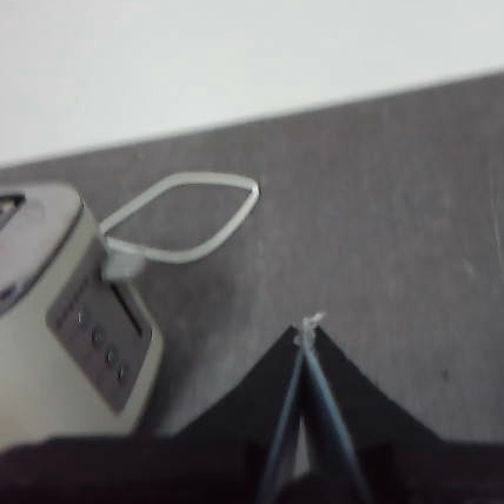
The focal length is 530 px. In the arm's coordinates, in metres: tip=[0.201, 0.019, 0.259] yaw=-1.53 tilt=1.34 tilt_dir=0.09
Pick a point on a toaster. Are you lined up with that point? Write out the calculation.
Toaster: at (44, 349)
Spot straight below the gripper: below the picture
Offset right in the picture: about -0.179 m
Offset up in the picture: about 0.122 m
Picture right, in the arm's axes = (cos(yaw), sin(yaw)) = (cos(-1.53), sin(-1.53)) = (0.041, -0.999)
Picture up, in the arm's axes = (-sin(yaw), cos(yaw)) = (0.999, 0.041)
Move = offset right * picture right + offset up * picture up = -0.179 * (0.041, -0.999) + 0.122 * (0.999, 0.041) = (0.115, 0.184) m
Target = tip + move = (0.201, 0.019) + (0.115, 0.184) = (0.316, 0.203) m
Distance to move = sqrt(0.115^2 + 0.184^2) = 0.217 m
Lined up (within 0.02 m)? 0.217 >= 0.02, so no
